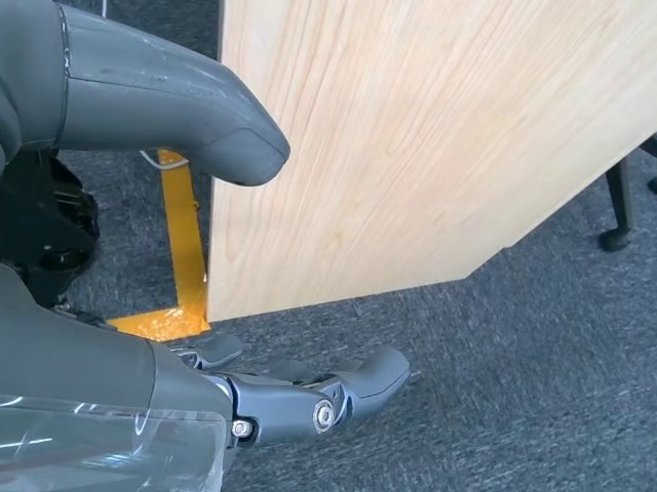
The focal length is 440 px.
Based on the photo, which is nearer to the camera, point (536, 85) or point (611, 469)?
point (536, 85)

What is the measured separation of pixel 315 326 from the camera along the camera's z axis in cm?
86.1

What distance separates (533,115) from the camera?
512 millimetres

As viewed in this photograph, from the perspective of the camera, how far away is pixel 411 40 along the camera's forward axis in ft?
1.195

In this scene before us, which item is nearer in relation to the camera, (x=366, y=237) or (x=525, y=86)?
(x=525, y=86)

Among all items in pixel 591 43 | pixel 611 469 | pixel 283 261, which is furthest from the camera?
pixel 611 469

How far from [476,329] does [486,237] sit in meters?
0.241

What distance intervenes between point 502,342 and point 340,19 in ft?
2.649

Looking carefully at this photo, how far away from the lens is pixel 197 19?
1.159 meters

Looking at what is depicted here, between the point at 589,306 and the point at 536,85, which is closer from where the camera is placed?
the point at 536,85

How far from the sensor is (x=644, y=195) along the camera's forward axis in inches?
51.01

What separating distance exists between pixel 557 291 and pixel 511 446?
0.386m

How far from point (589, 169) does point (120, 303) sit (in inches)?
31.50

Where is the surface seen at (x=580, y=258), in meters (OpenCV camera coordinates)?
(0.606, 0.032, 1.121)

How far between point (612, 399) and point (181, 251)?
0.936 m

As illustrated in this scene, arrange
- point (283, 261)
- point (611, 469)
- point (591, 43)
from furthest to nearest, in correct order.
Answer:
point (611, 469) > point (283, 261) > point (591, 43)

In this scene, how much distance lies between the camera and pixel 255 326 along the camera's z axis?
0.830 m

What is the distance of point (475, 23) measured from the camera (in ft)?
1.208

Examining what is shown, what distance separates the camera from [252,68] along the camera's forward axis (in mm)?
338

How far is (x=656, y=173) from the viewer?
1351 mm

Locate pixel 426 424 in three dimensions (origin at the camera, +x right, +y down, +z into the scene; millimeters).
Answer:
(179, 331, 827)

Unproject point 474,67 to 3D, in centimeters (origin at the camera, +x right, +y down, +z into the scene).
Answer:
(13.1, -16.2, 41.4)

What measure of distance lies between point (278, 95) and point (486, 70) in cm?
19.7
